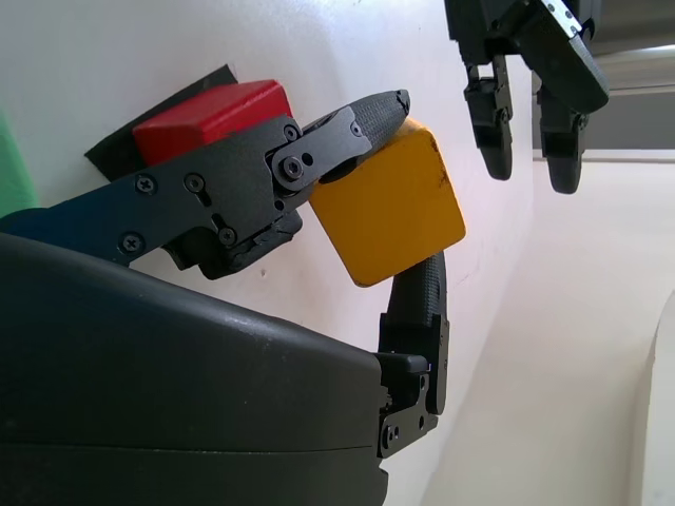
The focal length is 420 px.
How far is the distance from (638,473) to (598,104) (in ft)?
2.03

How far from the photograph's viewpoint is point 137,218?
0.07 meters

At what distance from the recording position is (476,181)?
0.56m

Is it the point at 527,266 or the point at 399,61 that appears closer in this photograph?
the point at 399,61

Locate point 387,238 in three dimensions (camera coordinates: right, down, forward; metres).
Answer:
(0.014, -0.005, 0.137)

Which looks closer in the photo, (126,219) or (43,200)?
(126,219)

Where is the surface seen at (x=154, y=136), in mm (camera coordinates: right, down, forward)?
(-78, -48, 167)

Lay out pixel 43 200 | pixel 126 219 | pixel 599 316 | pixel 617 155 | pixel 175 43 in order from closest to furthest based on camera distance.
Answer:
pixel 126 219
pixel 43 200
pixel 175 43
pixel 599 316
pixel 617 155

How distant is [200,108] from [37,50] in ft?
0.18

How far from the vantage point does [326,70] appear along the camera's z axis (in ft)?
0.91

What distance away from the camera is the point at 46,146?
0.497 ft

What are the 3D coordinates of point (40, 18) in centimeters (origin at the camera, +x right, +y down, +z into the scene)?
(-10.7, -8.3, 14.5)

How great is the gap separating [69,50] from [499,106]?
266 mm

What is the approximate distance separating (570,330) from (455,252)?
58.1 cm

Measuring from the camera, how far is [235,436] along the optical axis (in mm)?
64

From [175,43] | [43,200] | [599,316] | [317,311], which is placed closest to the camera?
[43,200]

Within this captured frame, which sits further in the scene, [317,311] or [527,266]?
[527,266]

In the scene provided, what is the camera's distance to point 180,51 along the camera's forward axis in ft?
0.62

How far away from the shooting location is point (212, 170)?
0.271 feet

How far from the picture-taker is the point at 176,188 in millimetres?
78

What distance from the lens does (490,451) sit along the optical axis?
0.80 meters

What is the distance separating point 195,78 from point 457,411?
0.62 metres

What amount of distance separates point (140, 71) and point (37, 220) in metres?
0.14
